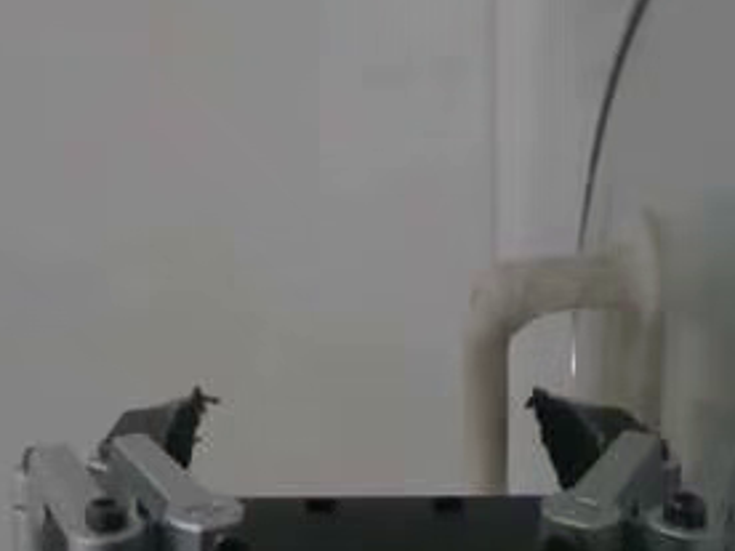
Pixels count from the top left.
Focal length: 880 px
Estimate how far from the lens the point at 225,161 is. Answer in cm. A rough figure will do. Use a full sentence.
The point at 225,161 is at a depth of 58 cm.
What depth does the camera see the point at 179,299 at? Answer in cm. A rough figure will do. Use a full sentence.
The point at 179,299 is at a depth of 58 cm.
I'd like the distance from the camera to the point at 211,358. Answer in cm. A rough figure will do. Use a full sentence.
The point at 211,358 sits 59 cm from the camera.
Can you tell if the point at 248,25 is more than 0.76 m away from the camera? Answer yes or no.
No.
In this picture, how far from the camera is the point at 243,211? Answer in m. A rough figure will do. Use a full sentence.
The depth of the point at 243,211 is 0.58 m.
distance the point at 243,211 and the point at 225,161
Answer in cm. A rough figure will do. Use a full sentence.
The point at 225,161 lies at a distance from the point at 243,211 of about 4 cm.
